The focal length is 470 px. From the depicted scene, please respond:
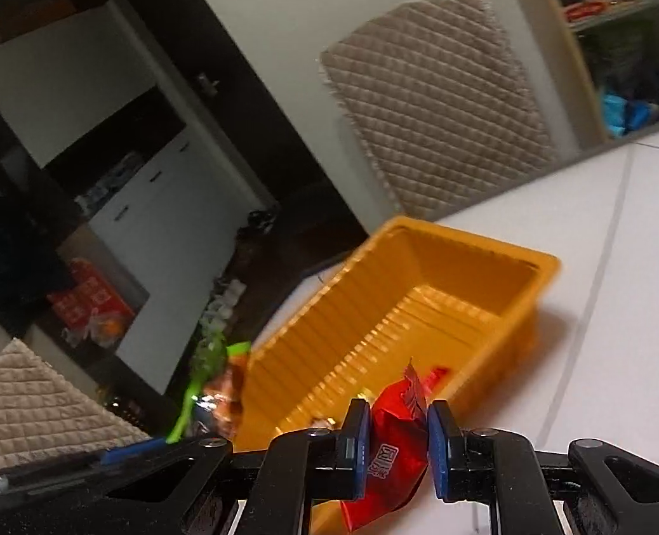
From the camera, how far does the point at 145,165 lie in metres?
2.569

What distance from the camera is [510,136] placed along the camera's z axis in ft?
3.412

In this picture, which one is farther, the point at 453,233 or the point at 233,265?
the point at 233,265

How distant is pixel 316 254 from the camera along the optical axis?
2489mm

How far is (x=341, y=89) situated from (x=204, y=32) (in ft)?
7.069

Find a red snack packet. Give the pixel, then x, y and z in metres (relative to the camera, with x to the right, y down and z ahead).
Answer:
(393,462), at (0.017, 0.054, 0.122)

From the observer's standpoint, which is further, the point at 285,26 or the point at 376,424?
the point at 285,26

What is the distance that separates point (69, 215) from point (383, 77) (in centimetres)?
173.7

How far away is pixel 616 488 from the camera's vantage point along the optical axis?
6.2cm

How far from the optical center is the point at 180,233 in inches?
103.91

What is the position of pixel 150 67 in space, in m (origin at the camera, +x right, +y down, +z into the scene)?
(-1.226, -1.325, 2.815)

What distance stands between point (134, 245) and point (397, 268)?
7.050 ft

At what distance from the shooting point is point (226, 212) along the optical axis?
3053 mm

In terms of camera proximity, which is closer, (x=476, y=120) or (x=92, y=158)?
(x=476, y=120)

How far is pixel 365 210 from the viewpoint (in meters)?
1.560

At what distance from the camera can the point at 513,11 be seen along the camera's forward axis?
1.062m

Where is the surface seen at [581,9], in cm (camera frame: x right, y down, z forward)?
(47.9, -52.9, 75.0)

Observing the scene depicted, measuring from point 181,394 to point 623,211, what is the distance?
2.204 meters
